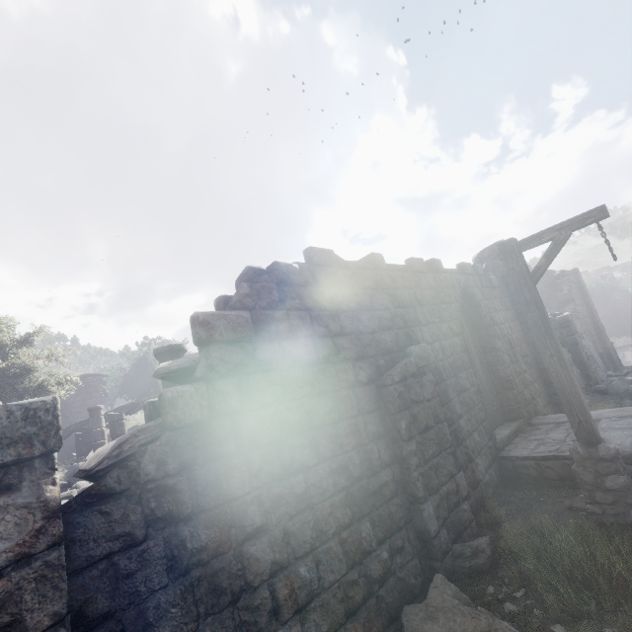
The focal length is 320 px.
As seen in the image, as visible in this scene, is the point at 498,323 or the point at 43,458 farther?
the point at 498,323

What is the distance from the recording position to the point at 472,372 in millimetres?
7781

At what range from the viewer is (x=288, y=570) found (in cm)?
335

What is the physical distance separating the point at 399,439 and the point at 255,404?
2501mm

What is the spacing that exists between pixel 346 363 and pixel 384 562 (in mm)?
2653

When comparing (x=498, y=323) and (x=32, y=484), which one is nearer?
(x=32, y=484)

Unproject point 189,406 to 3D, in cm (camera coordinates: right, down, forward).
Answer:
(-127, 91, 317)

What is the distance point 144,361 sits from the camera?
3478cm

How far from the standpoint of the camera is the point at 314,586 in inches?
136

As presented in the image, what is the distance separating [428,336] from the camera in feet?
22.4

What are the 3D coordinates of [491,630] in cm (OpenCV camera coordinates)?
(188, 337, 339)

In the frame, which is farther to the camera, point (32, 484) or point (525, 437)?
point (525, 437)

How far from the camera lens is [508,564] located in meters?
4.43

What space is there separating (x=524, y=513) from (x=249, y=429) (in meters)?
5.69

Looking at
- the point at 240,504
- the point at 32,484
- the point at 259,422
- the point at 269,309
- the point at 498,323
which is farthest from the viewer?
the point at 498,323

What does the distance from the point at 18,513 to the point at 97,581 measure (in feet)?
2.83

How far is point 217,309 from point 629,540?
21.4 ft

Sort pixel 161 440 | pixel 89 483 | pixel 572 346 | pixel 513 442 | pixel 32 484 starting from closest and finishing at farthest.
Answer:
pixel 32 484 → pixel 161 440 → pixel 513 442 → pixel 89 483 → pixel 572 346

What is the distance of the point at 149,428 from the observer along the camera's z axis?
10.0 feet

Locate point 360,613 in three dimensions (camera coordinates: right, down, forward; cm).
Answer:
(53, 350, 371)

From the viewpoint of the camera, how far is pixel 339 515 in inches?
156

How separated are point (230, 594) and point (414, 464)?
9.76ft

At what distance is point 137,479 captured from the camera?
109 inches
